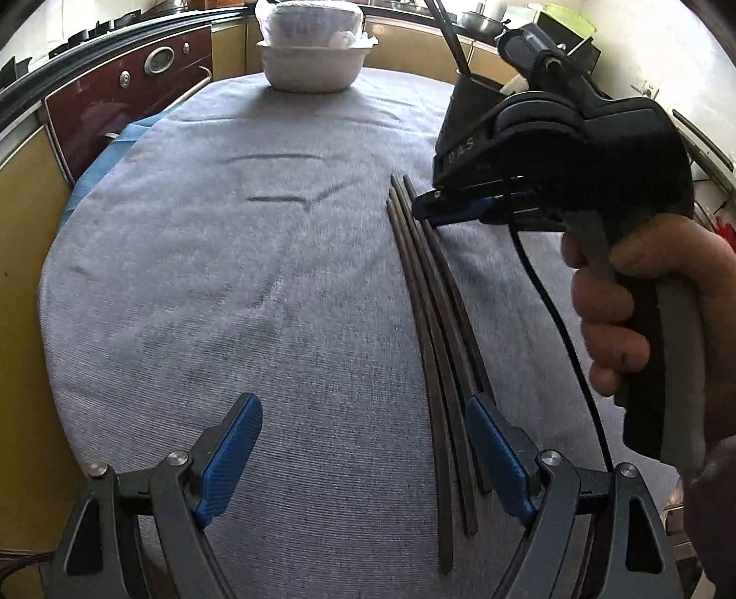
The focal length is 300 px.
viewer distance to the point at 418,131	34 cm
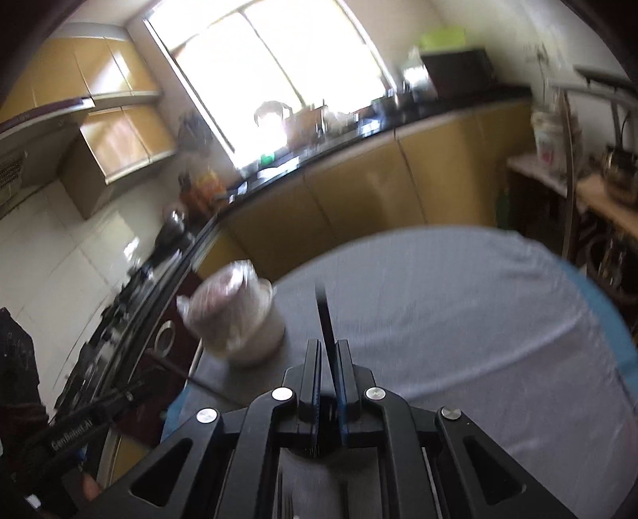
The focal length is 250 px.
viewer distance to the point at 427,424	7 cm
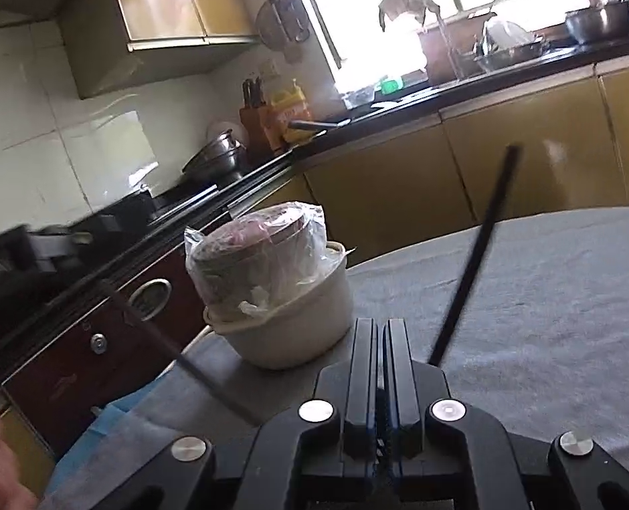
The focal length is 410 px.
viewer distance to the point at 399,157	105 cm
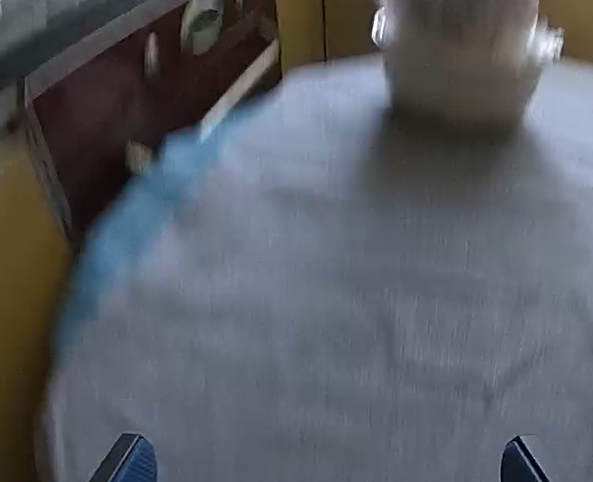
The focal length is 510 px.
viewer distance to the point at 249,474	23 cm
